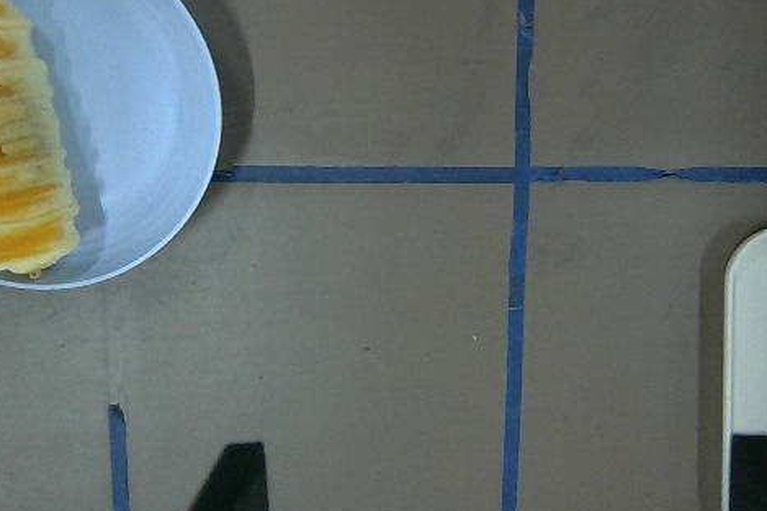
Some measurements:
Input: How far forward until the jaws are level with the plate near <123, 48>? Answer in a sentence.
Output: The axial distance from the jaws to the plate near <123, 48> is 28.7 cm.
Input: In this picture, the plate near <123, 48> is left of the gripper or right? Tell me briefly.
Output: The plate near <123, 48> is positioned to the gripper's left.
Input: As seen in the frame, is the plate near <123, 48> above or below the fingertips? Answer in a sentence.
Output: In the frame, the plate near <123, 48> is above the fingertips.
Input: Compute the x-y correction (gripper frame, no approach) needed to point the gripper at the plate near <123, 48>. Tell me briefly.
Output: It's 19.2 cm to the left and 10.2 cm up.
